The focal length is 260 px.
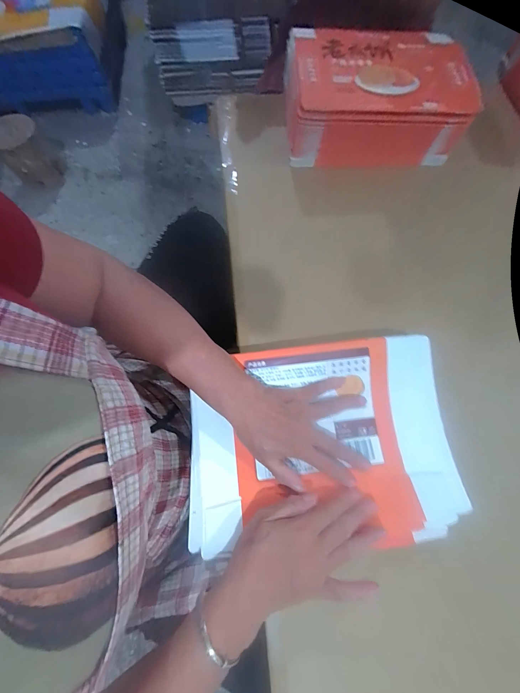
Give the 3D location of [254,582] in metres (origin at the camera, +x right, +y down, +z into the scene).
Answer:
(-0.005, 0.219, 0.241)

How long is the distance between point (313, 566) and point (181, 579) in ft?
0.733

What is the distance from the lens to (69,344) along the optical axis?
0.547ft

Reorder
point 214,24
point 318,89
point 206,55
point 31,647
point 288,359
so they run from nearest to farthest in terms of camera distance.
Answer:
point 31,647 → point 288,359 → point 318,89 → point 214,24 → point 206,55

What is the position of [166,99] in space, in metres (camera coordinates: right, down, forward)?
(-0.501, -1.331, 1.401)

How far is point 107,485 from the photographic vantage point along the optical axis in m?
0.167

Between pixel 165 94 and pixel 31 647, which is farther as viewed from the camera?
pixel 165 94

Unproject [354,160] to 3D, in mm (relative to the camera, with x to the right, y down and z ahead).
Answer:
(180, -352, 493)

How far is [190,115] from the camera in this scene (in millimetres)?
1445

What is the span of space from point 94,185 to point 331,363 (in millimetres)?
1556

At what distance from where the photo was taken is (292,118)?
467mm

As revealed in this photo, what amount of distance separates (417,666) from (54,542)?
1.196 m

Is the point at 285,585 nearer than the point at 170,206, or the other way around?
the point at 285,585

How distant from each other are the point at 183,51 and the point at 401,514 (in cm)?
177.3

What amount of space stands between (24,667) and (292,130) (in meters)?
0.647

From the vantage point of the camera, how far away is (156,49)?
1.143m

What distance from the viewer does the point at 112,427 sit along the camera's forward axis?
0.175 metres

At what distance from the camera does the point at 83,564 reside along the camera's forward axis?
5.70 inches

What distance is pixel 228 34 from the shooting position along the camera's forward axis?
1080 millimetres

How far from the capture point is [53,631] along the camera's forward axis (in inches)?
5.05

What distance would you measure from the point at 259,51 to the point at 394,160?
4.031 ft

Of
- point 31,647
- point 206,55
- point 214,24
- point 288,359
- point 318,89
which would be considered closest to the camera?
point 31,647

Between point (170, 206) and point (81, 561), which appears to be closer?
point (81, 561)
